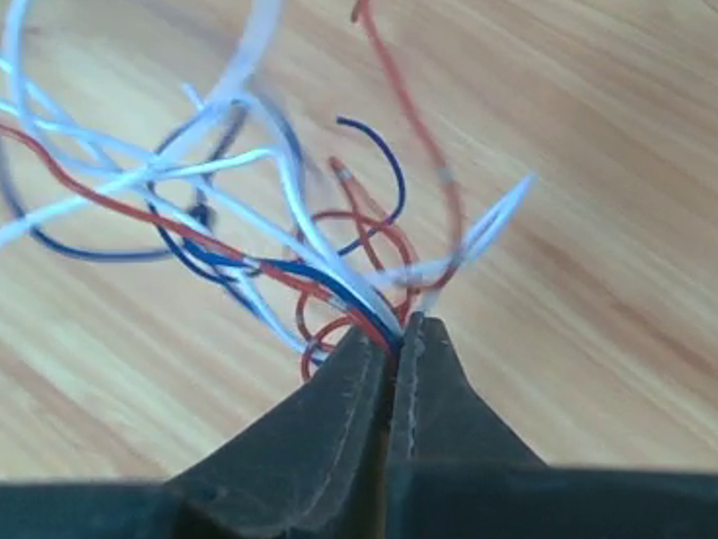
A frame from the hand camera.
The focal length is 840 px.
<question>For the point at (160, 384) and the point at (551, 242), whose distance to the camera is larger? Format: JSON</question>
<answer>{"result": "point at (160, 384)"}</answer>
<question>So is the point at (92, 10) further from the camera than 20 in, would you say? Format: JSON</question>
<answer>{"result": false}</answer>
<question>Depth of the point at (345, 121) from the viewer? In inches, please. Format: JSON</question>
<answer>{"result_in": 14.3}</answer>
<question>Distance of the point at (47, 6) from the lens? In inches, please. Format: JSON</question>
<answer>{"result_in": 16.2}</answer>
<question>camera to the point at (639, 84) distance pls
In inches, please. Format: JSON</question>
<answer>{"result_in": 12.7}</answer>
